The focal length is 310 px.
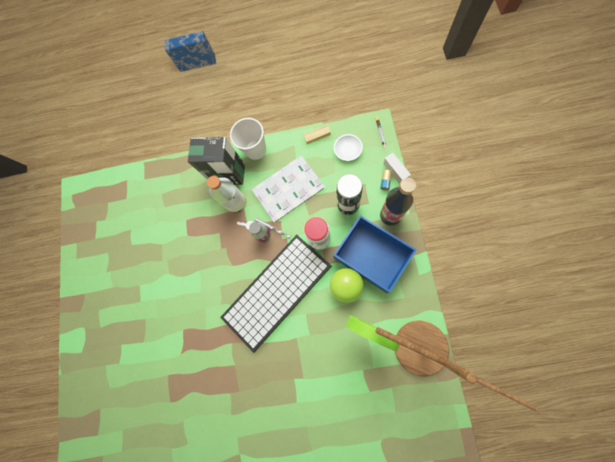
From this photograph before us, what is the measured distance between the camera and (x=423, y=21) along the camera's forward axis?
2050 millimetres

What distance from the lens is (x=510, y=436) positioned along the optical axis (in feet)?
4.95

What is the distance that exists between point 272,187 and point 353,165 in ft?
0.79

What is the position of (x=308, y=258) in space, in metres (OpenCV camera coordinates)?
(0.003, 0.073, 0.841)

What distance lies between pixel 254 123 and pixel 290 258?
0.39m

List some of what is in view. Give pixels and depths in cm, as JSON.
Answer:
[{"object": "block", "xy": [317, 134], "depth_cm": 91.3}, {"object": "bottle", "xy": [260, 232], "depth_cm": 79.5}, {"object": "cup", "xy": [248, 138], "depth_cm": 92.9}]

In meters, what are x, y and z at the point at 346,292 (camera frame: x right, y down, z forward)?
(0.093, 0.148, 0.753)

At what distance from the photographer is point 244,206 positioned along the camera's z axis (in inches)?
35.52

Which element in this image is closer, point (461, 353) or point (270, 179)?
point (270, 179)

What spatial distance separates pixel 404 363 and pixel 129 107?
232.7 cm

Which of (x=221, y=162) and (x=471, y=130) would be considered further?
(x=471, y=130)

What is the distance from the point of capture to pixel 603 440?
4.807 ft

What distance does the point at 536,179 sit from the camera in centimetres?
175.4

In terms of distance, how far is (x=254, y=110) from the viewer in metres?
2.04

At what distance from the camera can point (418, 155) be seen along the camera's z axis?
185.9 centimetres

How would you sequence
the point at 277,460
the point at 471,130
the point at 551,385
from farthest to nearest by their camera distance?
the point at 471,130, the point at 551,385, the point at 277,460

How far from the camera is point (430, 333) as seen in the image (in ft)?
2.52

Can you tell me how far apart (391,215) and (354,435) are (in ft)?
1.75
